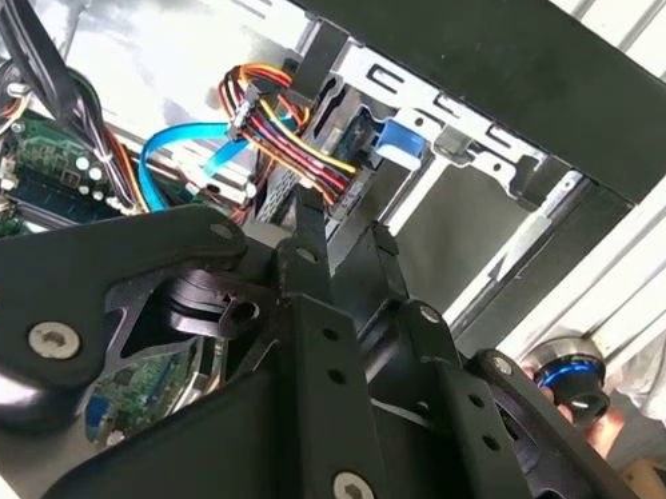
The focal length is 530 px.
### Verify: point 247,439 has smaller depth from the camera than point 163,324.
yes

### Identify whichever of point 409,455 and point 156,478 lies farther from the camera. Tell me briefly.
point 409,455

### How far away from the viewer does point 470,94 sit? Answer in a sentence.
Point 470,94 sits about 168 millimetres away.

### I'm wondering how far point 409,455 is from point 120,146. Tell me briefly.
About 246 millimetres apart.

